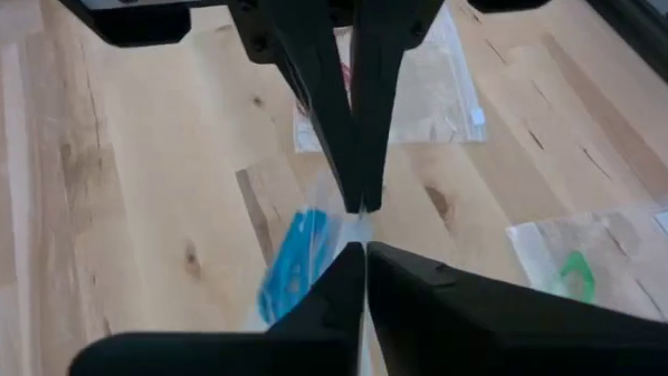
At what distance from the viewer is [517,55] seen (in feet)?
1.06

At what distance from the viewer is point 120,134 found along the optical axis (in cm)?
30.5

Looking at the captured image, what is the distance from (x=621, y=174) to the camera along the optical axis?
275mm

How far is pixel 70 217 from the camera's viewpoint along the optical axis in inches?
10.94

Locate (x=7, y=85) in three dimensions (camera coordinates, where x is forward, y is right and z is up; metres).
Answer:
(0.331, -0.306, 0.096)

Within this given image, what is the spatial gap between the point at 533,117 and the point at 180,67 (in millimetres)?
311

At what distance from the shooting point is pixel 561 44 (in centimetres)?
32.5

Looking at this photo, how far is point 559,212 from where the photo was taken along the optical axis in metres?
0.27

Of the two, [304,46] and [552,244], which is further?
[552,244]

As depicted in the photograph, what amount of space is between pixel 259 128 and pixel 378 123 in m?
0.21

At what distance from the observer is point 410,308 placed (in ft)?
0.22

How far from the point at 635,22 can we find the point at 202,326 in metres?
0.43

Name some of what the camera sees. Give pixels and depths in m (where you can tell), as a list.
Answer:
- desk (135, 192): 0.284 m
- clear bag (324, 220)
- green band (579, 269)

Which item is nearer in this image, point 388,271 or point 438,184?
point 388,271

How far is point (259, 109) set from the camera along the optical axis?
0.31 metres

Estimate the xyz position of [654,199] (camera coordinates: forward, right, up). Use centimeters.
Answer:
(26.6, 23.4, -0.8)

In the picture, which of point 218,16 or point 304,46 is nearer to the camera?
point 304,46

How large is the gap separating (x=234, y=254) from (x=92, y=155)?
156 millimetres
